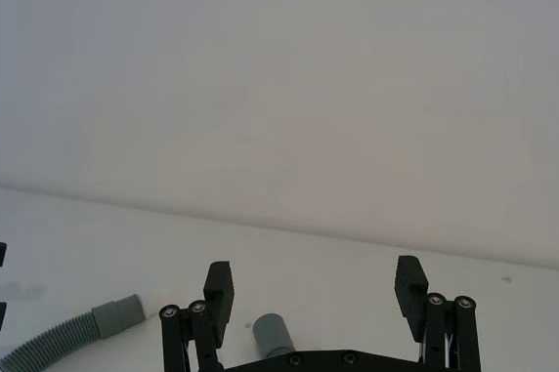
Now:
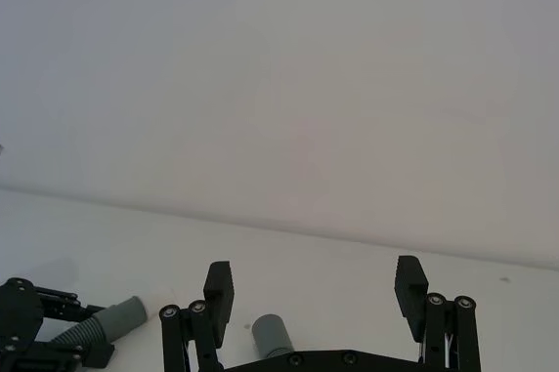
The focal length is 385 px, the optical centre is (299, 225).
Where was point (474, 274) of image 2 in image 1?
[475, 274]
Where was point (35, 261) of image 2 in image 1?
[34, 259]
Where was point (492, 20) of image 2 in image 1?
[495, 18]
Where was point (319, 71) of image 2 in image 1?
[320, 69]
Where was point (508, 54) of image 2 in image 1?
[511, 52]
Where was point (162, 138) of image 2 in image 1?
[162, 136]
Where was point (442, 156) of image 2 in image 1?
[443, 155]
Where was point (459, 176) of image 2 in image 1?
[461, 175]
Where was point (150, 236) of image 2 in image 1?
[150, 235]
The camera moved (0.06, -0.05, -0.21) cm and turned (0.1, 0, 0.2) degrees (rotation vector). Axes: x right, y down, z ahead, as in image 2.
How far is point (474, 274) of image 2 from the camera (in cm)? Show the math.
Same point in image 1: (475, 274)
Lens distortion: small
Corrected for the turn = (475, 274) rotated by (-0.1, 0, -0.2) degrees = (475, 274)
Parallax in x = 475 - 474 = 1 px, too small to triangulate
Depth ≈ 40.3 cm
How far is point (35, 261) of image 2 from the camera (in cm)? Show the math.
Same point in image 1: (34, 259)
Lens distortion: small
Corrected for the turn = (34, 259) rotated by (-0.1, 0, -0.2) degrees = (34, 261)
Parallax in x = 34 - 35 = -1 px, too small to triangulate
Depth ≈ 41.4 cm
